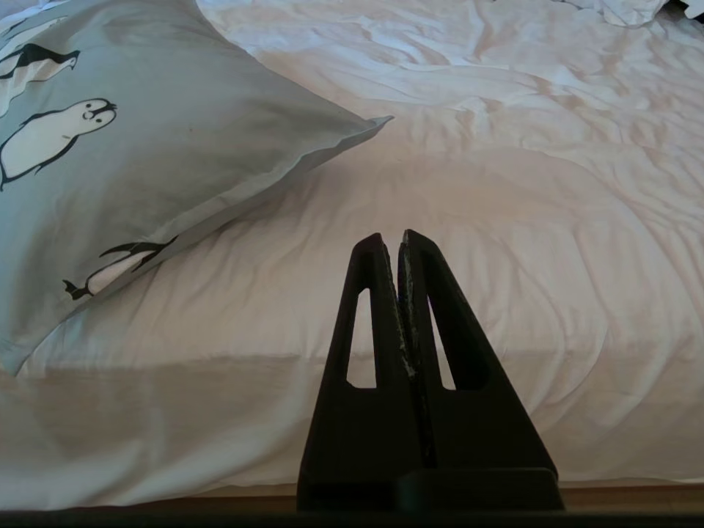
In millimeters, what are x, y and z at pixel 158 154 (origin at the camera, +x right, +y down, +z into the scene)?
(-167, -94, 411)

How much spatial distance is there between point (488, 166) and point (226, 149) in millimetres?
344

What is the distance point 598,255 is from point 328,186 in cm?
31.4

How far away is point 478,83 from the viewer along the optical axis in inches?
31.43

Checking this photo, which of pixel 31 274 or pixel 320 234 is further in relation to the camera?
pixel 320 234

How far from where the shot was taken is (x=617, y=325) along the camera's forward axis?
0.446 metres

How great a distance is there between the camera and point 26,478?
1.825 feet

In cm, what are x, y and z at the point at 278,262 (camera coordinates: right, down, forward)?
(-7.6, -0.1, 48.7)

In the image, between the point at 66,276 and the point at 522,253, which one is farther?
the point at 522,253

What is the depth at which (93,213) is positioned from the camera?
395mm

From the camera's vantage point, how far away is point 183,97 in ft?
1.421

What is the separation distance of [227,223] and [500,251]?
296 millimetres

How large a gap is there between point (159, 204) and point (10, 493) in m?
0.423

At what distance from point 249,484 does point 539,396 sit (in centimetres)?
32.3

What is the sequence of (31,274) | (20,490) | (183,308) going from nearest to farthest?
(31,274) → (183,308) → (20,490)

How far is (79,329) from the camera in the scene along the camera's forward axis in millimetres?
453

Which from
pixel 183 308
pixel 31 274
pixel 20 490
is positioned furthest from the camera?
pixel 20 490

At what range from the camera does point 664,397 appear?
0.452m

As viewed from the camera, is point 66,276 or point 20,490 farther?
point 20,490

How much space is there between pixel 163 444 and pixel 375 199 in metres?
0.360

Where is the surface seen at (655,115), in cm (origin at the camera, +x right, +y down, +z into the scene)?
(46.0, -22.5, 70.4)

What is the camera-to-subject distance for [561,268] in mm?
481

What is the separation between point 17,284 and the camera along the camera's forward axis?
379 millimetres
